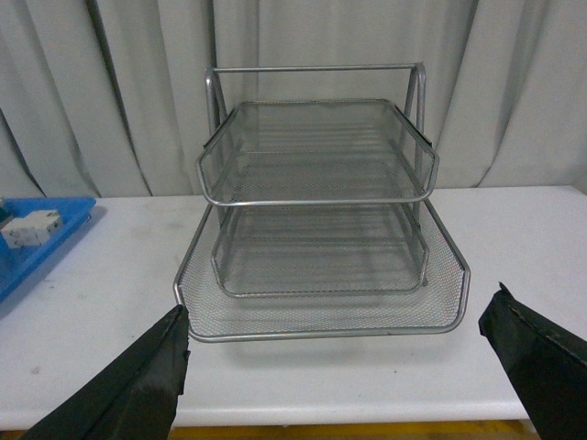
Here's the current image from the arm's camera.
1. Give me the depth of the white component at pixel (x=32, y=228). No need to be exact. Write numbers in words.
five hundred eighty-two millimetres
2. Give me the depth of point (x=506, y=358). No need to be exact. Write numbers in words.
ninety-three millimetres
3. Give me the depth of point (x=495, y=275). No need to be exact. Write numbers in words.
five hundred nine millimetres
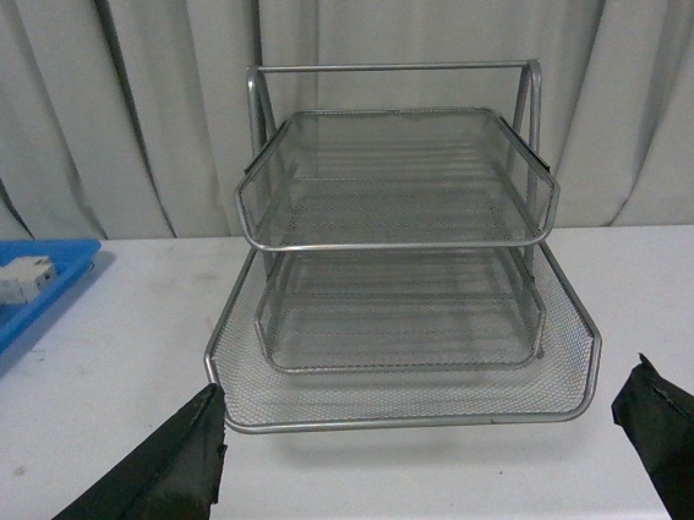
4. Give me the depth of the rack at pixel (x=394, y=247). No need to be exact. Write numbers in words.
three hundred seventy-nine millimetres
5. Give me the depth of point (x=387, y=64). No need to be exact. Write numbers in words.
five hundred fifty-seven millimetres
6. Give me the depth of point (x=519, y=323). No need to be exact. Write numbers in words.
five hundred twenty-nine millimetres
